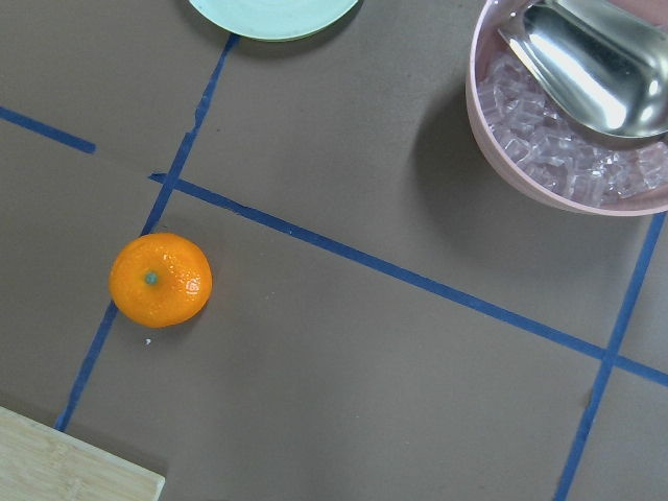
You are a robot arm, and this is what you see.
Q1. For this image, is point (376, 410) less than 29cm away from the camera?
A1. No

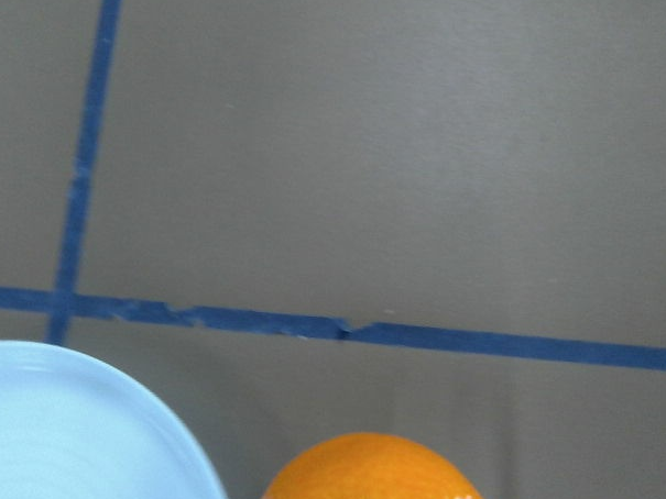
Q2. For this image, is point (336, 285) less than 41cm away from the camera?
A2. Yes

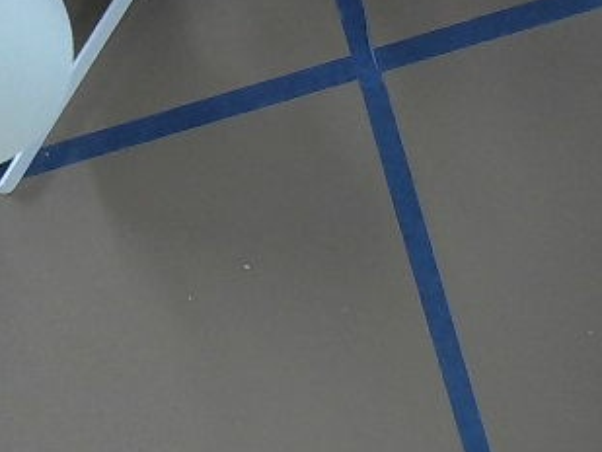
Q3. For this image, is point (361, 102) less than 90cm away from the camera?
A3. Yes

